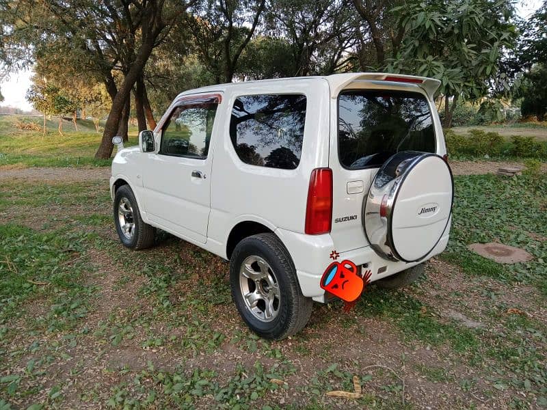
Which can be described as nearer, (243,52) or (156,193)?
(156,193)

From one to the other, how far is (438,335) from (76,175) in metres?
9.83

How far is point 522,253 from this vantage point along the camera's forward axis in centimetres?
461

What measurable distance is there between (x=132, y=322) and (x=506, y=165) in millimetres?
10129

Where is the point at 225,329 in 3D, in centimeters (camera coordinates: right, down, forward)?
(-39, 101, 312)

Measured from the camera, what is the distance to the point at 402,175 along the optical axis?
2.56 metres

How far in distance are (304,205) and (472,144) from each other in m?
11.6

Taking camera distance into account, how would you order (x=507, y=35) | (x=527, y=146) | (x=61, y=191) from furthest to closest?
1. (x=527, y=146)
2. (x=61, y=191)
3. (x=507, y=35)

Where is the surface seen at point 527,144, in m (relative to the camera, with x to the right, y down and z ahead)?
(7.39, -1.76, 11.10)

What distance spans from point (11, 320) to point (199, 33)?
15786mm

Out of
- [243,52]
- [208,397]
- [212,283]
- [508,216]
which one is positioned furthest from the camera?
[243,52]

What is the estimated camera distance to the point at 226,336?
9.91ft

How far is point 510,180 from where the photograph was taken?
7.84 m

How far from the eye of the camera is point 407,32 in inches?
215

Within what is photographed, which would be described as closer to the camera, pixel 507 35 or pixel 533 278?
pixel 533 278

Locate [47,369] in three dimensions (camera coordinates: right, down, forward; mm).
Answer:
(-1563, 1138, 2641)

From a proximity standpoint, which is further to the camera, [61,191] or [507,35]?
[61,191]

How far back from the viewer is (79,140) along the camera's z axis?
21.7 m

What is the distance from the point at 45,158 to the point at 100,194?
811 centimetres

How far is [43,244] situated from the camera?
15.7ft

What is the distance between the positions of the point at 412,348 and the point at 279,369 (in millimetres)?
1036

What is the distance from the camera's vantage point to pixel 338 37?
1622 cm

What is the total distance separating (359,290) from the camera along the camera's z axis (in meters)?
2.52
